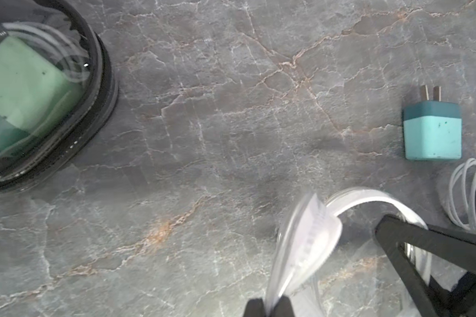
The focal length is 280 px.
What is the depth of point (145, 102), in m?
0.183
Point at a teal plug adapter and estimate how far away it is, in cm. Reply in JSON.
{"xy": [432, 117], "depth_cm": 22.3}
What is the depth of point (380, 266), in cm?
23.0
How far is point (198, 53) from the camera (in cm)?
19.6
